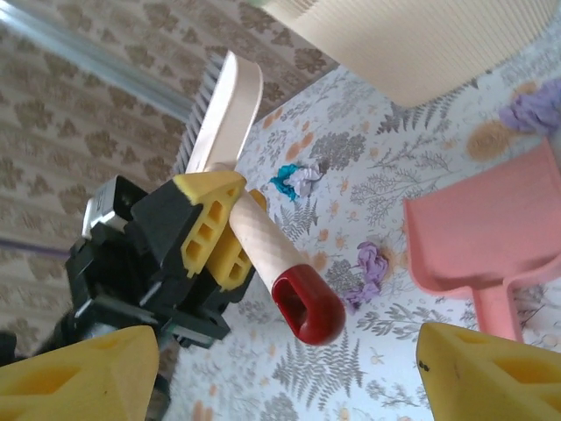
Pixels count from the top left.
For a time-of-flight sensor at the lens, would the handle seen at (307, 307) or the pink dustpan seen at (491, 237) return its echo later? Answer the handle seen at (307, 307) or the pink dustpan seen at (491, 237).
the pink dustpan
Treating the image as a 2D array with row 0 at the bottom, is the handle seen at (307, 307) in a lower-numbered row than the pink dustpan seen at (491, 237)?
yes
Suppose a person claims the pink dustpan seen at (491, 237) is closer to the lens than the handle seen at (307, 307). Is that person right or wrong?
wrong
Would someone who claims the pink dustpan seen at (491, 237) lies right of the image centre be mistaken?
no
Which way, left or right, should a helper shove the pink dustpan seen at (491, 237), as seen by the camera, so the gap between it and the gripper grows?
right
